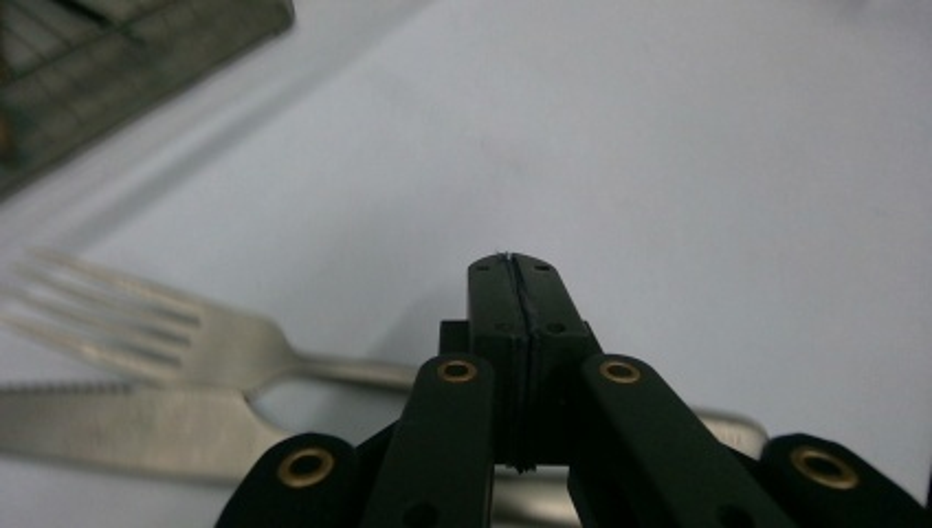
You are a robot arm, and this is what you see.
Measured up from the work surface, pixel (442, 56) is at 0 mm.
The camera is 129 mm above the work surface.
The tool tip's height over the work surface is 28 mm.
